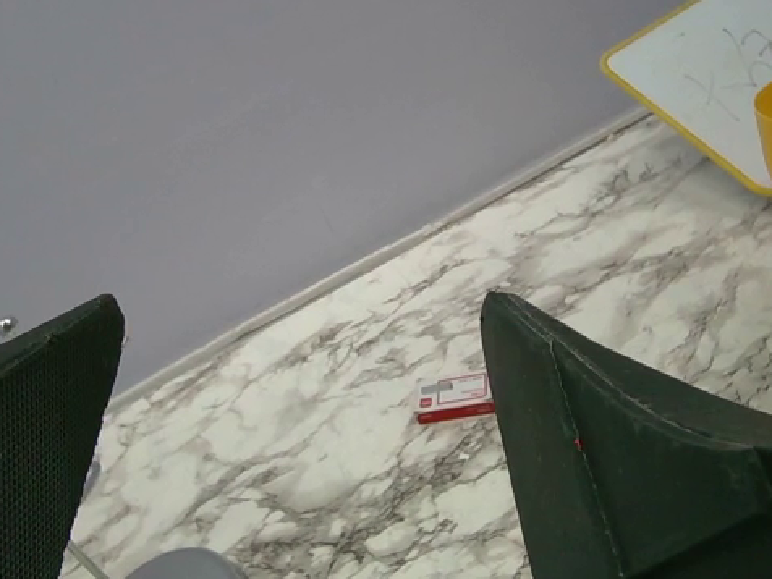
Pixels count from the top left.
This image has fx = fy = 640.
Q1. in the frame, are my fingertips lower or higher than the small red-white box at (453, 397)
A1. higher

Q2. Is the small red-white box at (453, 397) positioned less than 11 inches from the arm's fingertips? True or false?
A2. false

